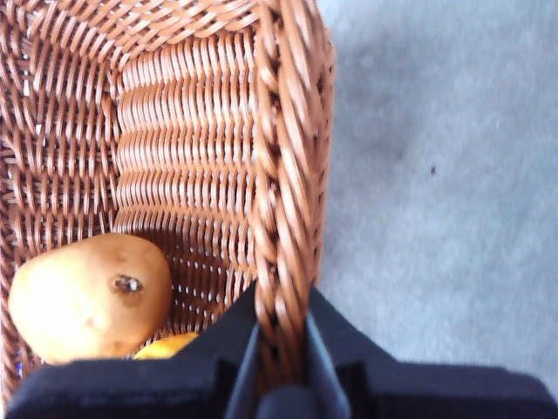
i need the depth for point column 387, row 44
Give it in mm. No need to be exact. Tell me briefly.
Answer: I'd estimate 290 millimeters.
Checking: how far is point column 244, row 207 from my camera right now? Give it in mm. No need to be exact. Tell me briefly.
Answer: The camera is 187 millimeters from point column 244, row 207.
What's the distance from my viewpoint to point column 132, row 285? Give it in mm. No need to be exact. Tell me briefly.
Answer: Close to 179 millimeters.
